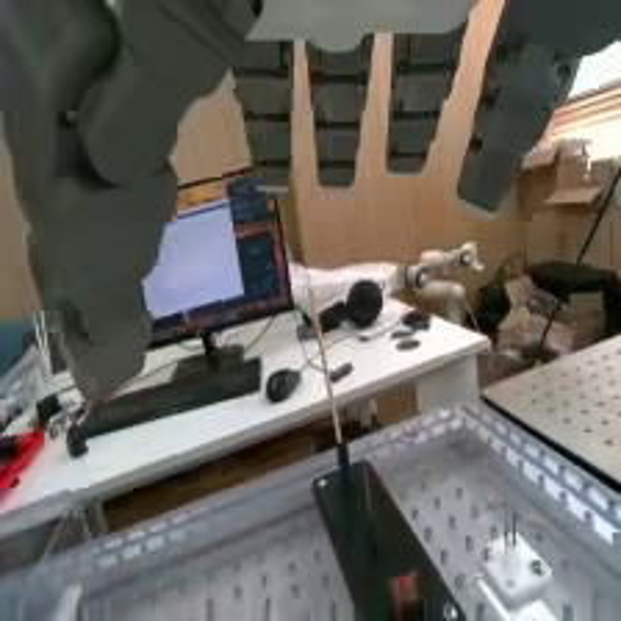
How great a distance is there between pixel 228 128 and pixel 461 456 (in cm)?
251.0

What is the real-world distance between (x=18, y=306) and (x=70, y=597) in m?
2.585

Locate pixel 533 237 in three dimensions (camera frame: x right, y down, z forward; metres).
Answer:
(1.760, -0.437, 3.029)

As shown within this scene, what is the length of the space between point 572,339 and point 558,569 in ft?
7.318

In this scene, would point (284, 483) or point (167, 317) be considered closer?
point (284, 483)

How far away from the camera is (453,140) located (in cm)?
282.2

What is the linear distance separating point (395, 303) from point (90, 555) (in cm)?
99.9

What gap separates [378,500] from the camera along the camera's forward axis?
37.6 centimetres

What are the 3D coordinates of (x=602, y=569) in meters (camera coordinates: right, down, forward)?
(0.210, 0.143, 0.275)

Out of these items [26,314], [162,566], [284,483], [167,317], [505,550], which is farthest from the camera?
[26,314]

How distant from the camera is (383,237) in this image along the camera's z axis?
2711 millimetres

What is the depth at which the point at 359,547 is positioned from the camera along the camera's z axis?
330mm

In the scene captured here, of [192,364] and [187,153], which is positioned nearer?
[192,364]

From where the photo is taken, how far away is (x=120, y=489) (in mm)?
696

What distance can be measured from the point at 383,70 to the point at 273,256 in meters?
2.005

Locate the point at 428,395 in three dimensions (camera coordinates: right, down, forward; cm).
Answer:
(26.1, 14.8, 86.9)

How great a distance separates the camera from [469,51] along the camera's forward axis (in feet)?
9.174

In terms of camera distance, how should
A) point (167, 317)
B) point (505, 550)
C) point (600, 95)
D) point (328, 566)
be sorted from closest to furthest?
1. point (505, 550)
2. point (328, 566)
3. point (167, 317)
4. point (600, 95)

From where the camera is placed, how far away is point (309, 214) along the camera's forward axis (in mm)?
2546

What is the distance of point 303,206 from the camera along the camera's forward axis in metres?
2.533

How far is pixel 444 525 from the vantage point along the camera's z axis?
340 millimetres

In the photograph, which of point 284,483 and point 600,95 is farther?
point 600,95

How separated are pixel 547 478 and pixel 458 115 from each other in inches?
112.86
